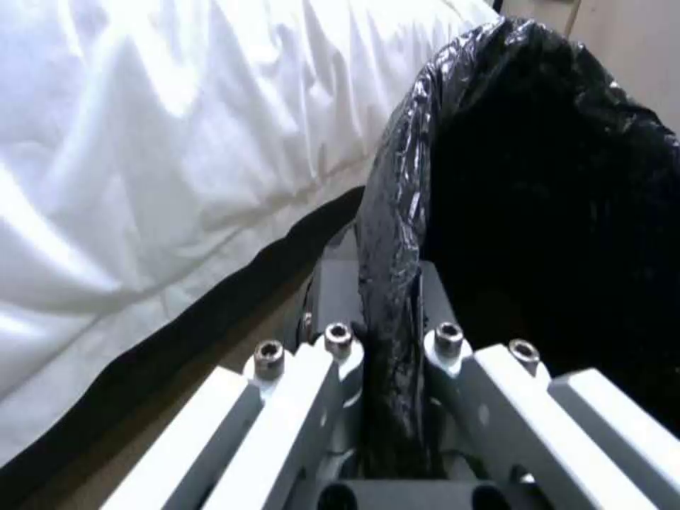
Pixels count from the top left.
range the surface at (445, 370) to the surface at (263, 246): 0.376 m
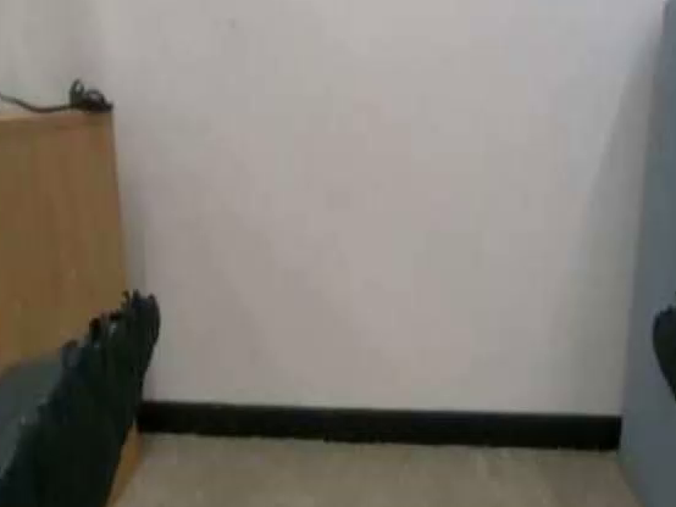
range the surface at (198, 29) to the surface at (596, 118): 0.640 m
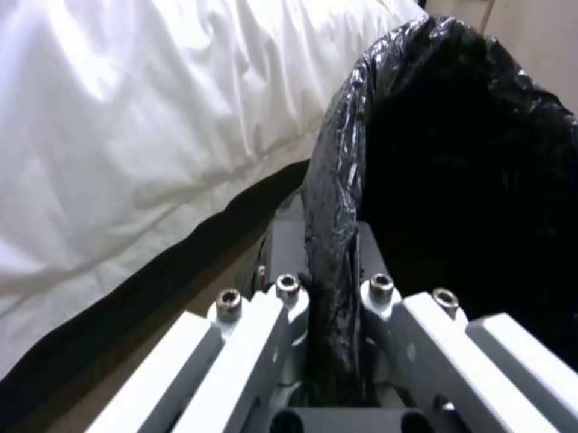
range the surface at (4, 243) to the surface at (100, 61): 0.120 m
